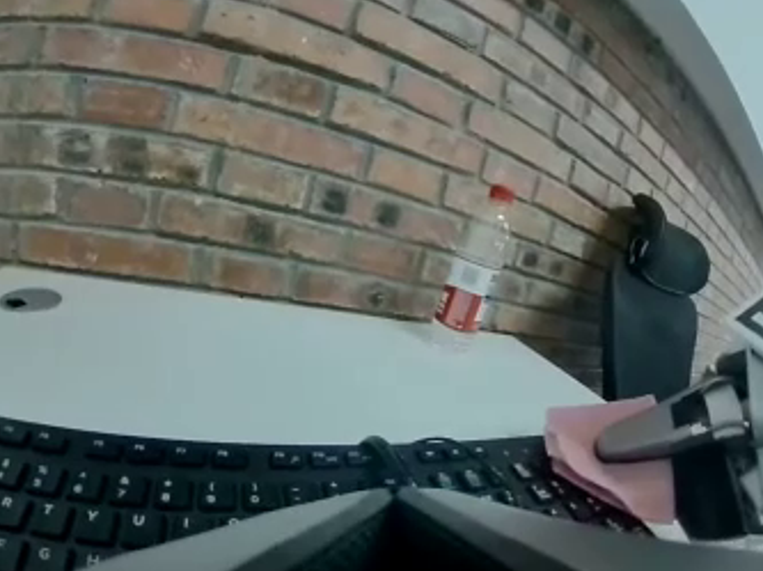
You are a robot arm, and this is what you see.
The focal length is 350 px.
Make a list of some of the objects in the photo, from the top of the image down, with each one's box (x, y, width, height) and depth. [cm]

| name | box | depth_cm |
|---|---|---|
| clear plastic bottle | [431, 186, 85, 163] | 41.4 |
| black office chair | [603, 195, 107, 206] | 55.6 |

